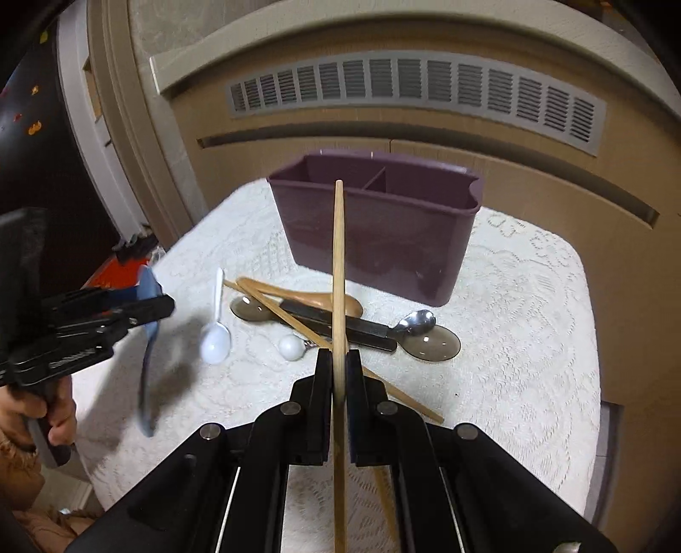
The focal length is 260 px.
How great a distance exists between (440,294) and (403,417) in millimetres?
175

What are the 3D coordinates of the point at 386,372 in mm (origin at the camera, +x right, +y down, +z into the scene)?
(39, 69, 206)

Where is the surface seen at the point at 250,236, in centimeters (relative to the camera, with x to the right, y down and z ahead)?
(-12.7, -7.6, 35.9)

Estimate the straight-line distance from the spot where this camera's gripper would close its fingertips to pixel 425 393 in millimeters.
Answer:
101

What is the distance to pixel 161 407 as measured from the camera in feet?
0.648

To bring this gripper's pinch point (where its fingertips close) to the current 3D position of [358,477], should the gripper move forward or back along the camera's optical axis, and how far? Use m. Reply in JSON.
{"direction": "forward", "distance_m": 0.023}

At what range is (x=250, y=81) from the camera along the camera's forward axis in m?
0.324

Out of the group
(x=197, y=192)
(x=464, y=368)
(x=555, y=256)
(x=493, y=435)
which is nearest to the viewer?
(x=493, y=435)

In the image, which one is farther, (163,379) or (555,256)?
(555,256)

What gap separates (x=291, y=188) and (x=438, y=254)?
5.45 inches

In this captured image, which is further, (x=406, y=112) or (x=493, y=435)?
(x=406, y=112)

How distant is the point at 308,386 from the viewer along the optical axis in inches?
3.79

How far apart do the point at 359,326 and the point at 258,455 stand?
0.576 feet

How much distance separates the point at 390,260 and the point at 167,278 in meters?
0.316

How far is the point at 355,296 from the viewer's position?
26.3 cm

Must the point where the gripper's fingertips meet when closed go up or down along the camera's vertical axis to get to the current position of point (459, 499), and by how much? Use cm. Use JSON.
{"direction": "down", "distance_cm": 2.2}

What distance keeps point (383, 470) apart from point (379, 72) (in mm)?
425

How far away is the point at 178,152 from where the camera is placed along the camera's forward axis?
1.638 ft

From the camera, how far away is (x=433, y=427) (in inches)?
2.83

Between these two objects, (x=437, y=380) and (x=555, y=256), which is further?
(x=555, y=256)

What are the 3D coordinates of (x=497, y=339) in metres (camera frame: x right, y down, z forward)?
(0.147, 0.047, 0.208)

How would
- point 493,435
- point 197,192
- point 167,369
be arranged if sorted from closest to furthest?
point 493,435
point 167,369
point 197,192

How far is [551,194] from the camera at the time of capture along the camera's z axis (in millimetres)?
253

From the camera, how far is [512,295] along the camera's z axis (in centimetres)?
23.6

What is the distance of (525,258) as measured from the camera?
26.6 centimetres

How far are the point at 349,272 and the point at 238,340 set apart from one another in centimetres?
13.2

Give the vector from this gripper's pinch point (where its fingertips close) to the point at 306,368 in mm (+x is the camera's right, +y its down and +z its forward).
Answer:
(-29, 32, 89)
